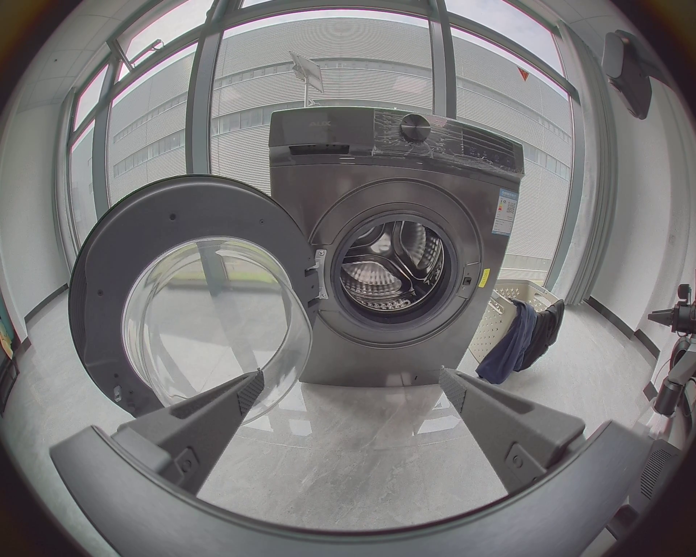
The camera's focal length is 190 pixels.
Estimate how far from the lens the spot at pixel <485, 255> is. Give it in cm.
The spot at pixel <485, 255> lies at roughly 40.9 cm from the camera.
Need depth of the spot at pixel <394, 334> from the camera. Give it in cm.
In this image, the depth of the spot at pixel <394, 334> is roughly 52.7 cm.
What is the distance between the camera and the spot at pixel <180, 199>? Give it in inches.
In this image, the depth of the spot at pixel <180, 199> is roughly 6.6 in.
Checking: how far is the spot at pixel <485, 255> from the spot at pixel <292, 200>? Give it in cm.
The actual distance between the spot at pixel <485, 255> and the spot at pixel <292, 200> is close to 47.7 cm.
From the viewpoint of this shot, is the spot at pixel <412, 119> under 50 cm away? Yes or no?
Yes
